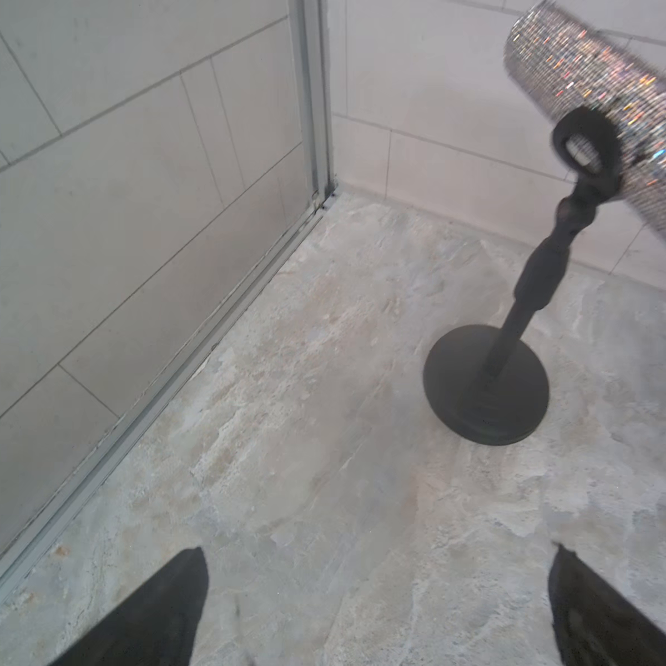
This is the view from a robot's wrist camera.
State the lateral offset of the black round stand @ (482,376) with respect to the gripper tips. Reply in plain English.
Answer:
That's 3.7 inches to the right.
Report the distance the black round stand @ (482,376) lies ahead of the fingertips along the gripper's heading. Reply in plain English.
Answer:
8.8 inches in the pointing direction.
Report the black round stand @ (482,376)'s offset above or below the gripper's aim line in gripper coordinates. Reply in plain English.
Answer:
Shift 3.2 inches down.
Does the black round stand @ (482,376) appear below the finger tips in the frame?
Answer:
No.
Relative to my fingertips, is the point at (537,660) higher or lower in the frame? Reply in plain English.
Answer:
In the frame, the point at (537,660) appears lower than the fingertips.
